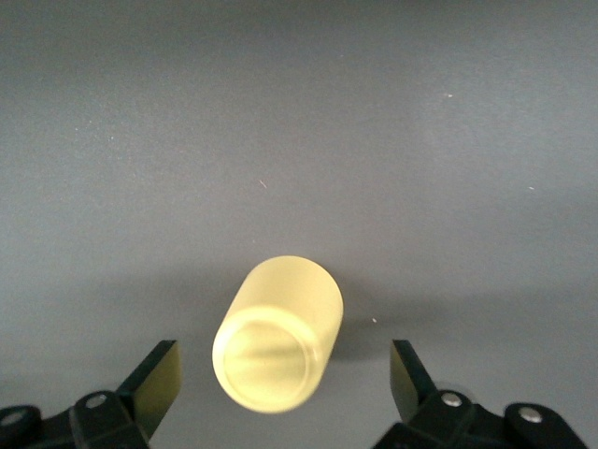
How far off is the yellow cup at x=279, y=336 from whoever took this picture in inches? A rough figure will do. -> The estimated depth of the yellow cup at x=279, y=336 from the camera is 7 inches.
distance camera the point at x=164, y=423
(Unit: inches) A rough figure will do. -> From where the picture was taken, the point at x=164, y=423 is about 11 inches away.
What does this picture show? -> A pale yellow, cup-like object is on a plain grey surface, with the two black fingers of a gripper reaching in from the bottom corners.
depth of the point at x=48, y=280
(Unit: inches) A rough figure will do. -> The distance between the lens and the point at x=48, y=280 is 11 inches.
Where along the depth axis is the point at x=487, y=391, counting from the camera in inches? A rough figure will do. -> The camera's distance to the point at x=487, y=391 comes out to 10 inches.
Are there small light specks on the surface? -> Yes, a few small light specks are scattered on it.
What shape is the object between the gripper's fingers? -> It is roughly cylindrical, with a round end.
